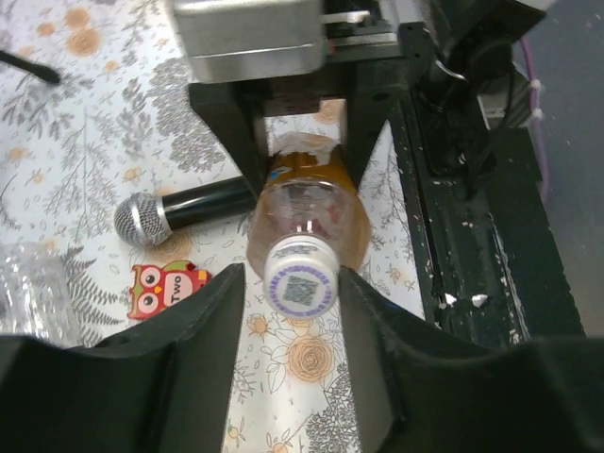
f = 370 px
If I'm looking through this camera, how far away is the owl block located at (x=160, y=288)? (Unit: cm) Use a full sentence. The owl block located at (x=160, y=288) is at a depth of 32.8cm.
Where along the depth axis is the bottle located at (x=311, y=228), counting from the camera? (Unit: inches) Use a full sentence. The bottle located at (x=311, y=228) is at a depth of 6.4in.
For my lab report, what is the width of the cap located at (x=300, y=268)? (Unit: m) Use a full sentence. The real-world width of the cap located at (x=300, y=268) is close to 0.027m.
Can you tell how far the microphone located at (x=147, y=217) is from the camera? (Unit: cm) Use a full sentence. The range from the camera to the microphone located at (x=147, y=217) is 31.9cm.
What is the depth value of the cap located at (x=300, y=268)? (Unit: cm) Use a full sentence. The cap located at (x=300, y=268) is at a depth of 13.7cm.
